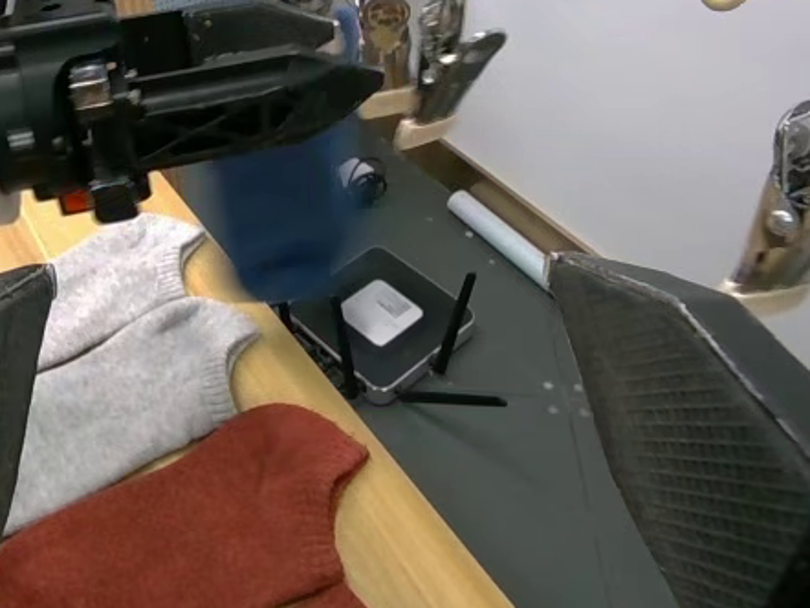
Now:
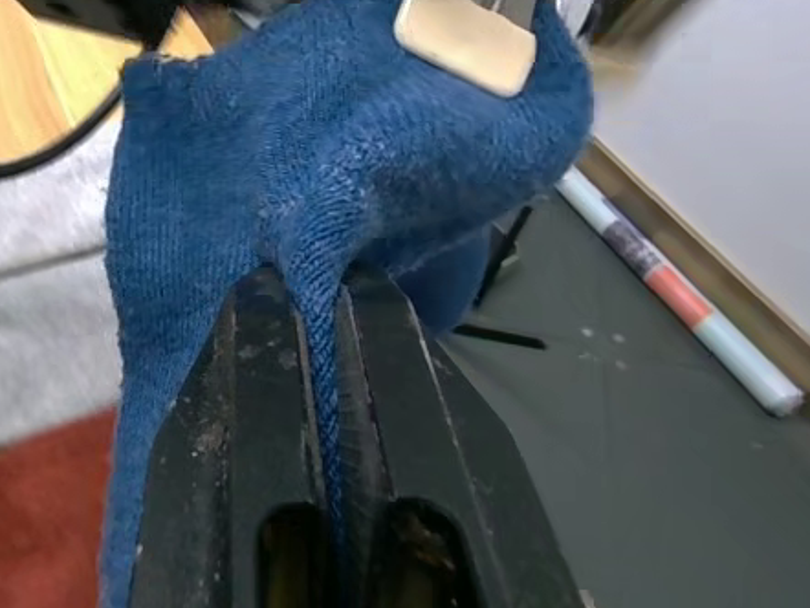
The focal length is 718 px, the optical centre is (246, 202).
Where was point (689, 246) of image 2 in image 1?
hidden
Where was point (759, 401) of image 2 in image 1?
hidden
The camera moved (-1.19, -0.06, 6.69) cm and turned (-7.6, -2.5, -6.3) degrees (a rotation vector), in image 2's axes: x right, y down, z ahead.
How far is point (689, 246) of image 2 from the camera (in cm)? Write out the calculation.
In image 1: hidden, so can't triangulate
Depth by eye ≈ 110.0 cm
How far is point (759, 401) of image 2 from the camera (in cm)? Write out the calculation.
In image 1: hidden, so can't triangulate
Depth by eye ≈ 99.3 cm
